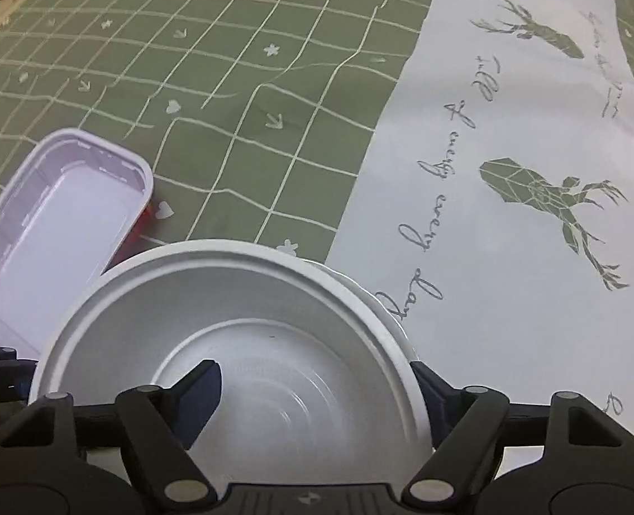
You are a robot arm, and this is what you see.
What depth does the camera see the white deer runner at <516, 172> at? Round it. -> About 32 cm
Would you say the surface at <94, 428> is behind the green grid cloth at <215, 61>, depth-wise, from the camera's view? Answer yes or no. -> No
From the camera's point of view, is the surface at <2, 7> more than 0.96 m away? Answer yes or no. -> No
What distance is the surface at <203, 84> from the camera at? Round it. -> About 33 cm
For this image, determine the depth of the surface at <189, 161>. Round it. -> About 30 cm
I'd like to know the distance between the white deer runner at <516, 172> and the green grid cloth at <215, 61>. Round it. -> About 28 cm
